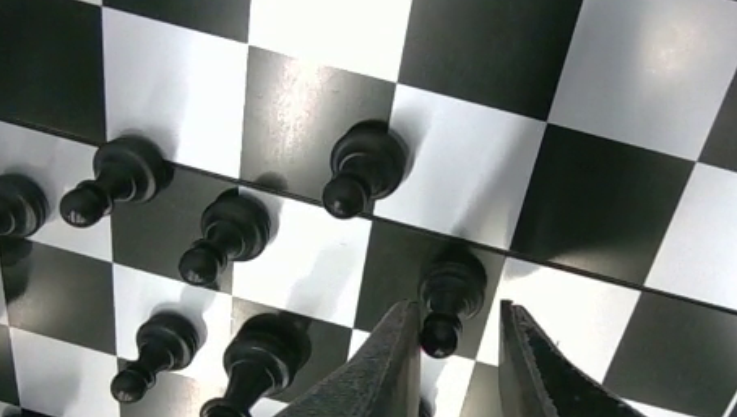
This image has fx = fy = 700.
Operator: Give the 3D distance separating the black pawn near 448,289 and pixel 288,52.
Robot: About 61 millimetres apart.
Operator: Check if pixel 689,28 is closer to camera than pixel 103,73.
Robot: yes
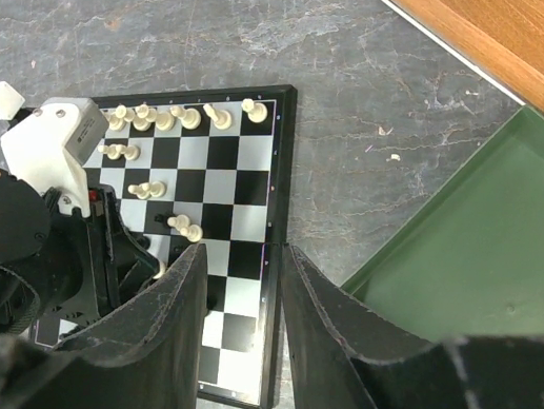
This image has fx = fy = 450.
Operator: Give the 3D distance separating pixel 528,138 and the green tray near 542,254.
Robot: About 85 millimetres apart.
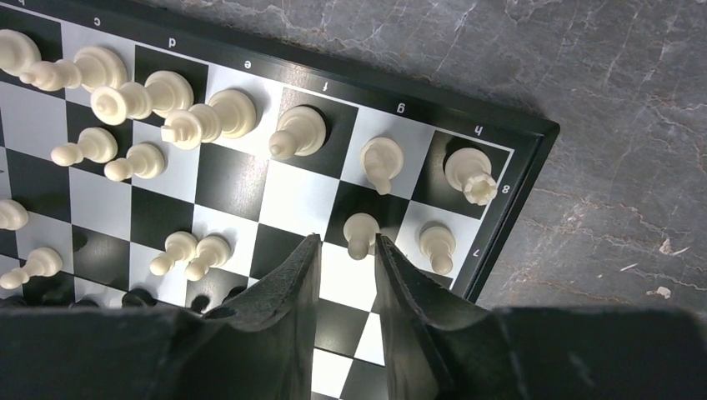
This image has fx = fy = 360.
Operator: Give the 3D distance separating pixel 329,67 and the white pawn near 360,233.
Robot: About 69 millimetres apart.
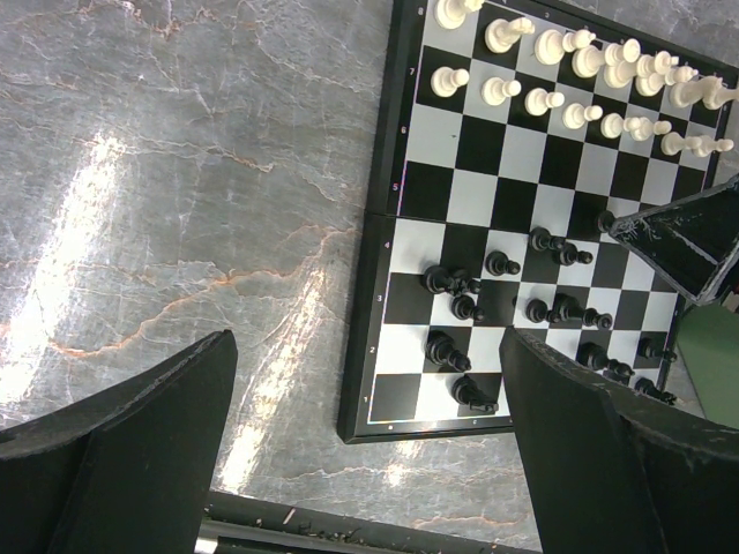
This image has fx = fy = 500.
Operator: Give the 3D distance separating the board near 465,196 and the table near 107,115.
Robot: About 197 millimetres apart.
